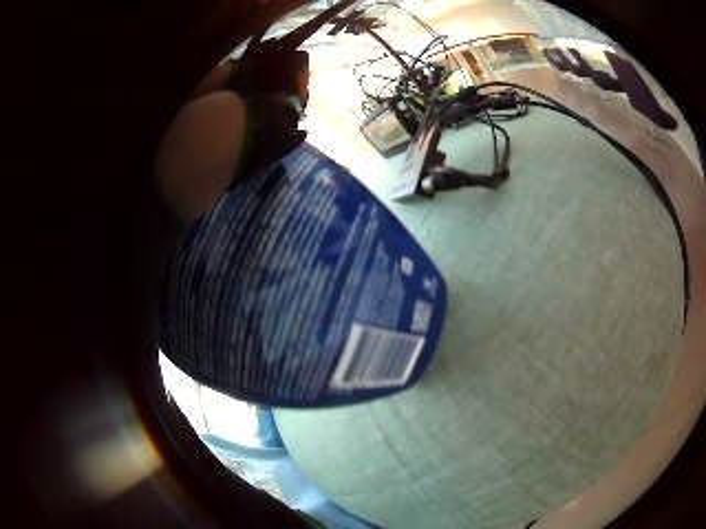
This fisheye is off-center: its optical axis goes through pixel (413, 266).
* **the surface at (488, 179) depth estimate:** 114 mm
